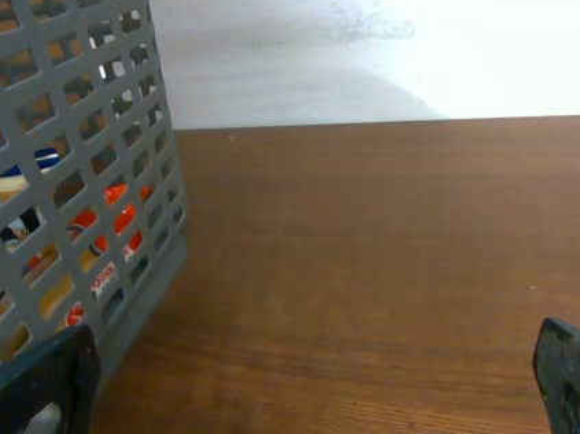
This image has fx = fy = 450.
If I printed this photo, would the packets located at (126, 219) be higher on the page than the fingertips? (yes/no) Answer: yes
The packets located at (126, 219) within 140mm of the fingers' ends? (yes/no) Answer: no
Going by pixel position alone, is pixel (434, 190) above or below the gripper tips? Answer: above
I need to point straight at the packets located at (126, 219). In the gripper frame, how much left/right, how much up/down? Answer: left by 134mm, down by 83mm
